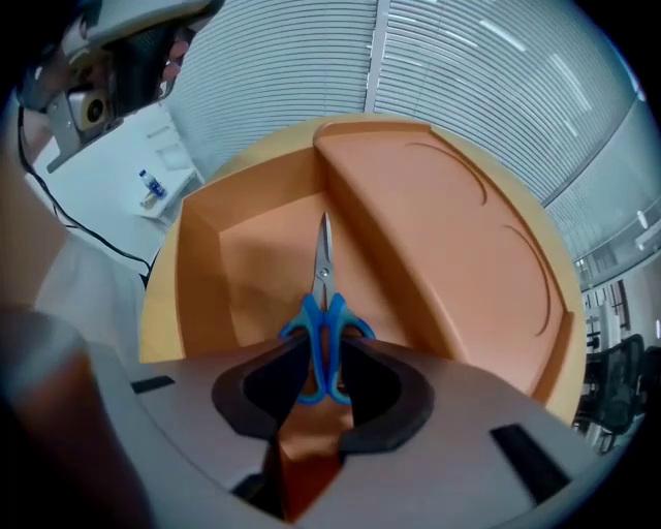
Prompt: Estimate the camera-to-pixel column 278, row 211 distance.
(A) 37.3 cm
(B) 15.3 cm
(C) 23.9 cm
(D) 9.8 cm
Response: B

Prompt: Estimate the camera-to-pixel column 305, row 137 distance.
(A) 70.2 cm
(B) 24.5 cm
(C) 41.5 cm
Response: B

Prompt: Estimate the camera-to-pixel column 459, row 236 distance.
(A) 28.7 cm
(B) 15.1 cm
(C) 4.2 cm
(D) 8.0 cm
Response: D

